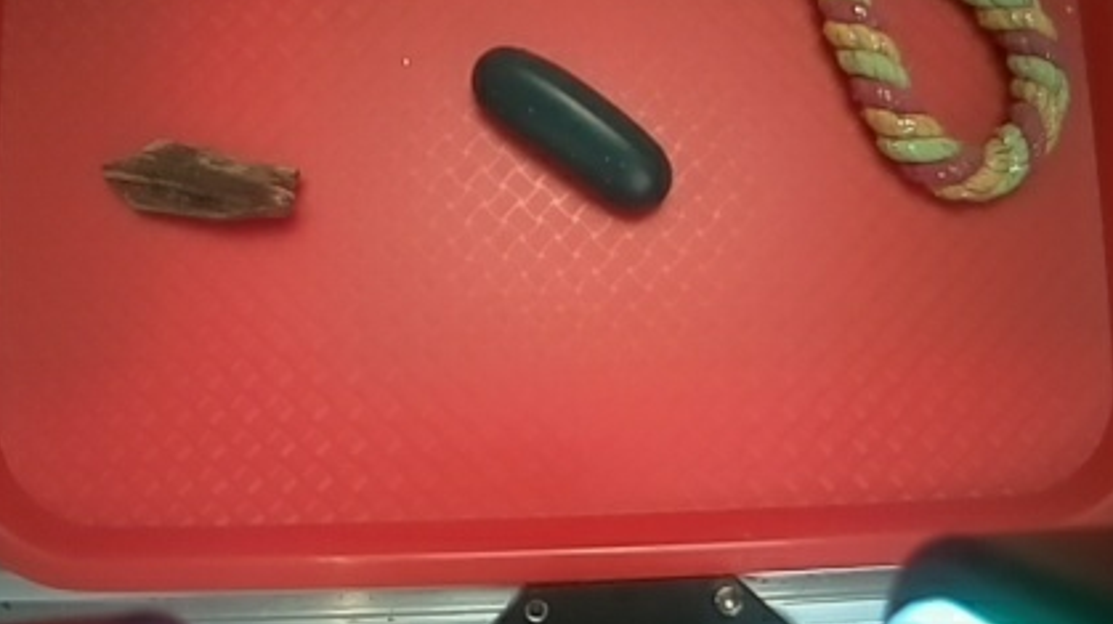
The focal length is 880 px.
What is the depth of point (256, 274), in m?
0.287
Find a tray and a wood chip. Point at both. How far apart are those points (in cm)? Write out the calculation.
Tray: pixel (561, 396), depth ≈ 28.7 cm
Wood chip: pixel (203, 181), depth ≈ 27.6 cm
Offset in the image plane ≈ 13.3 cm
Depth offset = 28.7 − 27.6 = 1.1 cm
Straight-line distance = √(offset in the image plane² + depth offset²) = √(13.3² + 1.1²) = 13.3 cm
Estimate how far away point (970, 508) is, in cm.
28.6
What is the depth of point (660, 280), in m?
0.289
